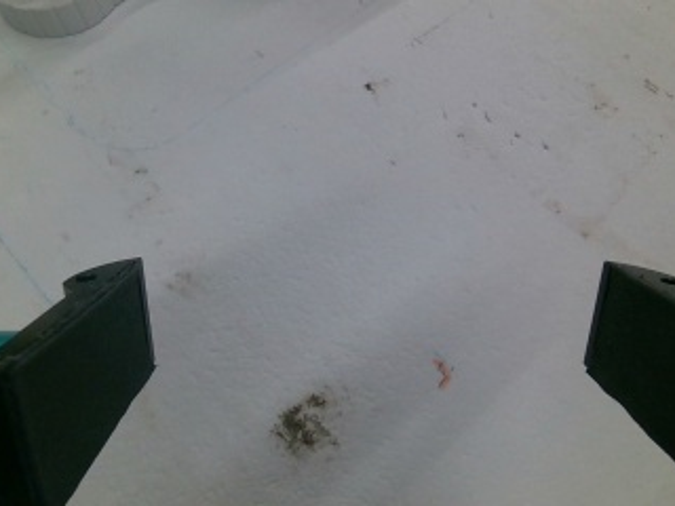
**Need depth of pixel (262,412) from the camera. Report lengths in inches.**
6.5 inches

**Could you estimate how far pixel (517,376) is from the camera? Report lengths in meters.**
0.178 meters

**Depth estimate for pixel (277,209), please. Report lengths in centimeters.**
19.7 centimeters

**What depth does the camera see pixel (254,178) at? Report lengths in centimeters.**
20.1 centimeters

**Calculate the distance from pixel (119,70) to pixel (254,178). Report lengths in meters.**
0.090 meters

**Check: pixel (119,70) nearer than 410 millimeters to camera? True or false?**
True

